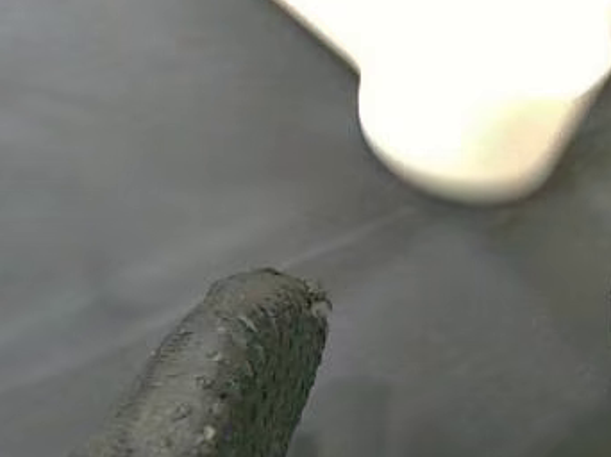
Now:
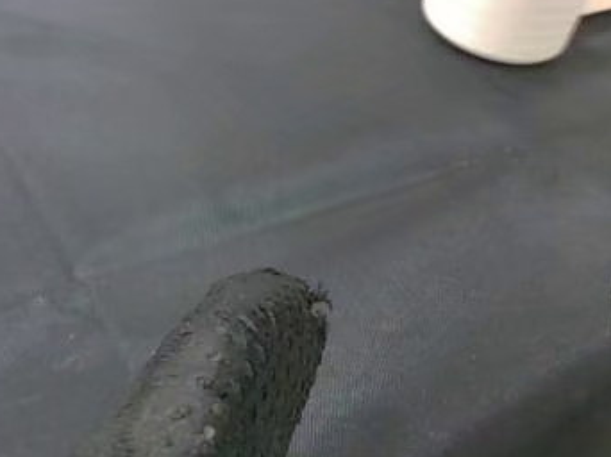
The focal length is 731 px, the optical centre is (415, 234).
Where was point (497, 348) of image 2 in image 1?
[457, 444]
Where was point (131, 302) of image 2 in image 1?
out of view
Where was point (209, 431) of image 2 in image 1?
on the gripper
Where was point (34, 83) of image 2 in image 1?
out of view
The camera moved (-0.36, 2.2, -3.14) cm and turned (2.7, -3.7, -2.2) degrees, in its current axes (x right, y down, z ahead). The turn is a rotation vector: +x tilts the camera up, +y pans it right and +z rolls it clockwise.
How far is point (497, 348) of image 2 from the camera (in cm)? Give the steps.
In image 1: (457, 444)
Lens distortion: small
Without the rotation = (457, 444) rotated by (-2.7, 3.7, 2.2) degrees = (497, 486)
Parallax in y = 486 - 348 = 138 px
Pixels from centre = 486 - 234 = 252 px
Depth = (focal length * move down - pixels from centre * move ahead) / parallax = (731 * 2.2 - 252 * (-3.14)) / 138 = (1608.2 - (-791.28)) / 138 = 2399.48 / 138 = 17.4 cm
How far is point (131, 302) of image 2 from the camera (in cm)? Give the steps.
In image 1: out of view, so can't triangulate
Depth by eye ~ 15.9 cm
